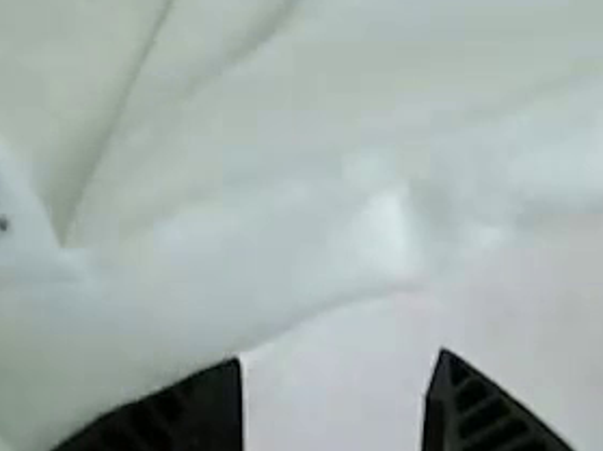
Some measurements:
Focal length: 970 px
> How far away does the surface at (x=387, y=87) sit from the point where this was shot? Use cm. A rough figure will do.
14
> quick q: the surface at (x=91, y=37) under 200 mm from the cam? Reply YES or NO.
YES.
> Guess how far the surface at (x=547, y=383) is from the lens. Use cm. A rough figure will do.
19
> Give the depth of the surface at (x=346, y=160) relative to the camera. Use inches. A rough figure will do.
5
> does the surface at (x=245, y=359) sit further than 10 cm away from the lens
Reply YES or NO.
YES.
